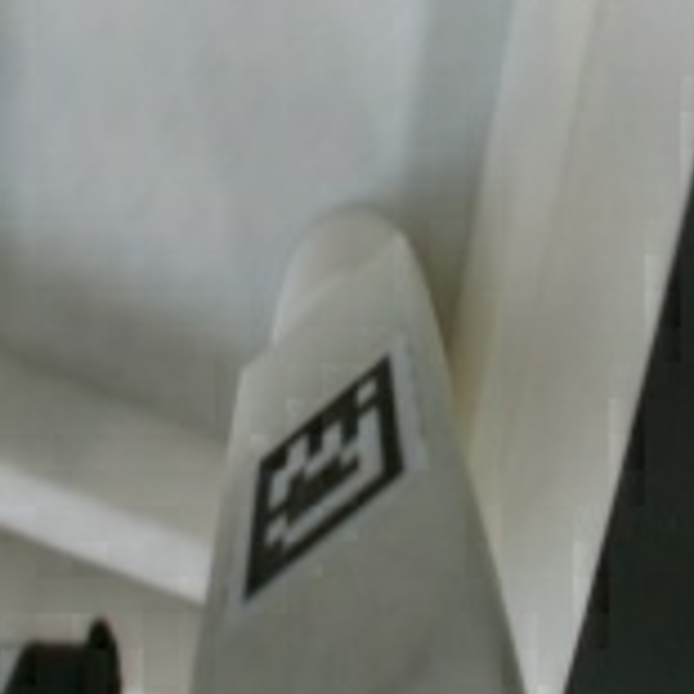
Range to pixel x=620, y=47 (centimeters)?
11.4
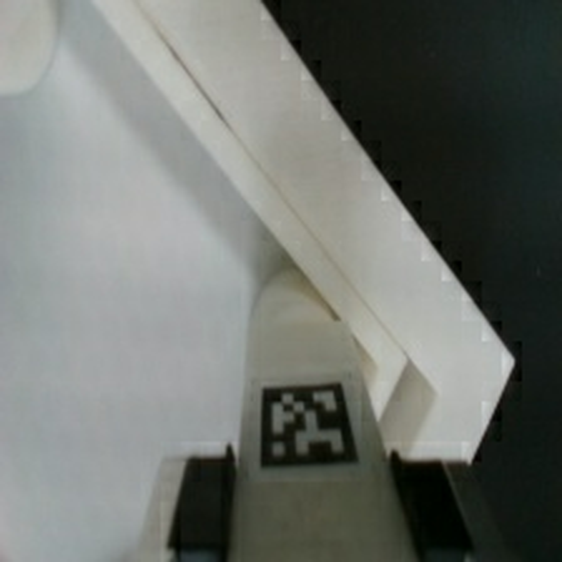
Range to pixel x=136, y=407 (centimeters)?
15.4
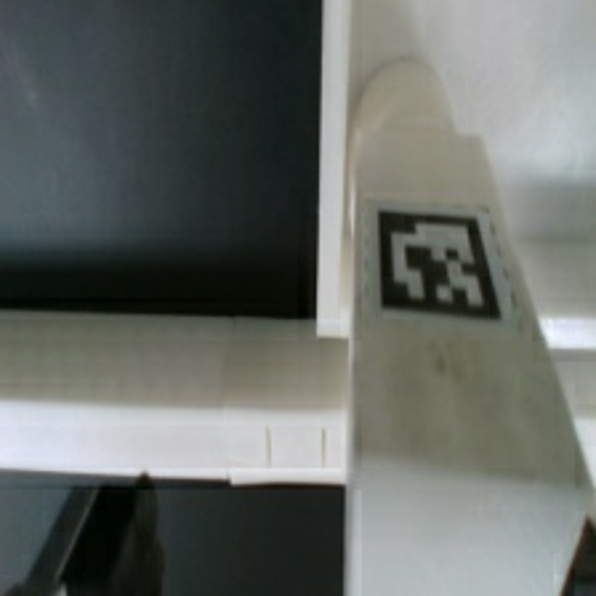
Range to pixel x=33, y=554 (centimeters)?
23.1
